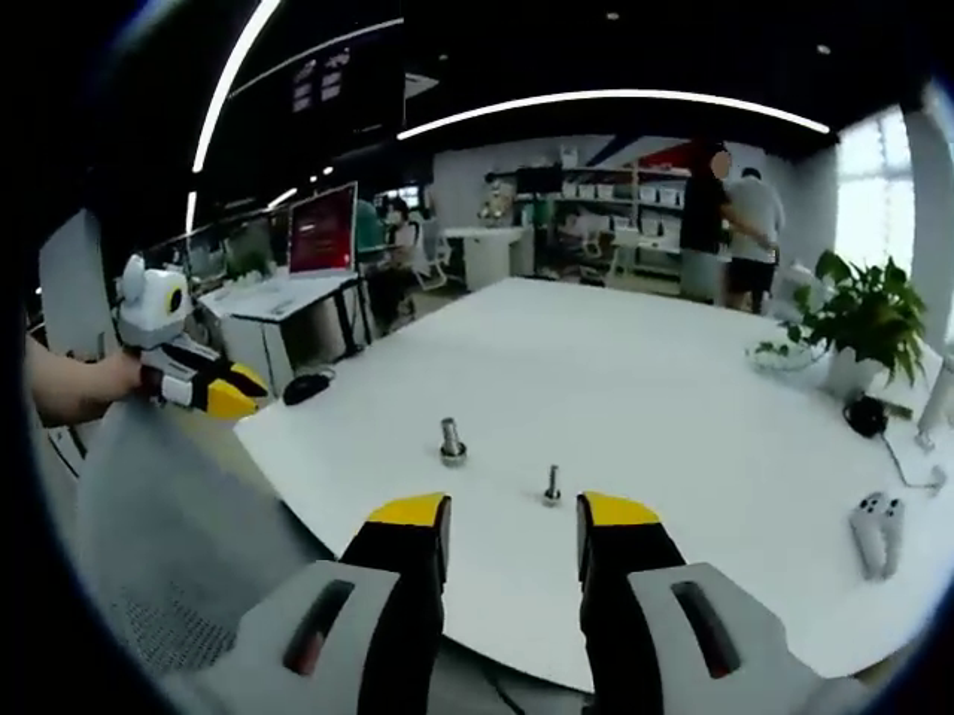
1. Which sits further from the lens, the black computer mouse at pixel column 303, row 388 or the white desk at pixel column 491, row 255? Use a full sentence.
Ranking the white desk at pixel column 491, row 255 and the black computer mouse at pixel column 303, row 388 by depth, the farther comes out as the white desk.
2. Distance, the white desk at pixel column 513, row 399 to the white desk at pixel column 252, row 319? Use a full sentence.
The vector from the white desk at pixel column 513, row 399 to the white desk at pixel column 252, row 319 has a length of 25.6 in.
